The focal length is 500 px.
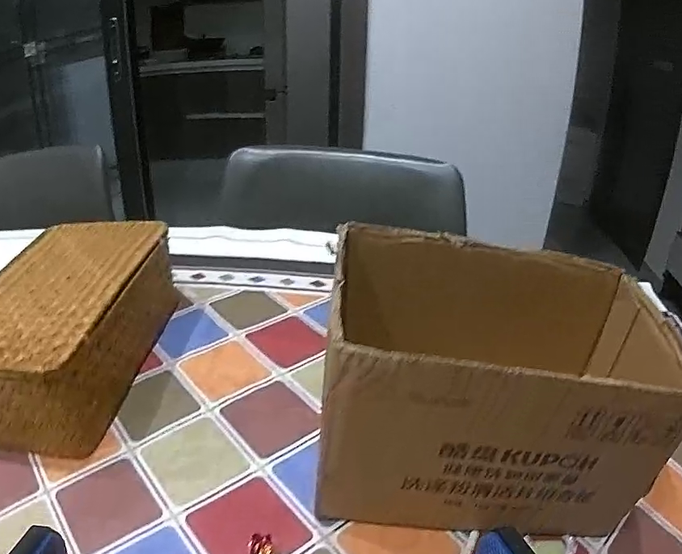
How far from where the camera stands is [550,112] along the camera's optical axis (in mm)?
1297

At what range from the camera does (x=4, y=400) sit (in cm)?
29.7

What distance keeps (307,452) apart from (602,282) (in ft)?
0.88

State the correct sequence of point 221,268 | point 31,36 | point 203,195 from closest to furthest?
point 221,268, point 31,36, point 203,195

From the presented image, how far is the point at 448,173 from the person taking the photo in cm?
72.8

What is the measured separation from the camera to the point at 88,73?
1414 millimetres

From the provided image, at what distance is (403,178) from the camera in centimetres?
73.0

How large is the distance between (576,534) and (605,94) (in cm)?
356.0

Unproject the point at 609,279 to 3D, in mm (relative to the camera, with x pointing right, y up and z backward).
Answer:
(212, 9, -354)

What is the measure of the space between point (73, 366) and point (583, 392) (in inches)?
12.70

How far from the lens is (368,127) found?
1.36 meters

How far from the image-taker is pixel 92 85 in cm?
143.6

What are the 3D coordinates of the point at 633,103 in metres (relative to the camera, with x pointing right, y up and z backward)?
(1.903, 1.223, -2.701)

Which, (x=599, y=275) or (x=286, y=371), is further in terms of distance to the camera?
(x=286, y=371)

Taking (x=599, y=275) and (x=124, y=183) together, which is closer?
(x=599, y=275)

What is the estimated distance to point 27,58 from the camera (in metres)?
1.35

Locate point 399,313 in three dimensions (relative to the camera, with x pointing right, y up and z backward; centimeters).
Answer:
(4.5, -2.8, -38.5)

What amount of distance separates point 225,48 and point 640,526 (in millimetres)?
3658

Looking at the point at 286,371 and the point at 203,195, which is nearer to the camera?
the point at 286,371

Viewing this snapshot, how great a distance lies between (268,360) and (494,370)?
269 millimetres

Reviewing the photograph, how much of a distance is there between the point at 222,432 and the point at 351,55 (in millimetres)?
1170

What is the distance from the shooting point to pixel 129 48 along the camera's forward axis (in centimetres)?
136.1

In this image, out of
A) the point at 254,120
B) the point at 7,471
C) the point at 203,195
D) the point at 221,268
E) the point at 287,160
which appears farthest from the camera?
the point at 254,120
